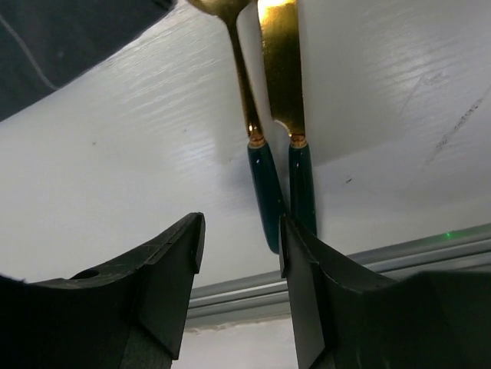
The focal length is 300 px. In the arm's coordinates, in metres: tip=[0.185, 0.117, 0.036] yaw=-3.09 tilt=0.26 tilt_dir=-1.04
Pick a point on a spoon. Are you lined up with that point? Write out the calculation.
Spoon: pixel (268, 199)
Where the gripper would land: (248, 185)
Gap right in the picture ~ 0.012 m
Gap up in the picture ~ -0.002 m
Picture right, in the arm's axes = (cos(yaw), sin(yaw)) = (cos(-3.09), sin(-3.09)) = (-0.999, -0.052)
Picture up, in the arm's axes = (-sin(yaw), cos(yaw)) = (0.052, -0.999)
Move = gap right * picture right + gap up * picture up = 0.012 * (-0.999, -0.052) + (-0.002) * (0.052, -0.999) = (-0.012, 0.001) m
Target = tip + move = (0.185, 0.117) + (-0.012, 0.001) = (0.173, 0.118) m
Length of the move = sqrt((-0.012)**2 + 0.001**2) = 0.012 m
Lined up (within 0.02 m)? 0.012 < 0.02, so yes
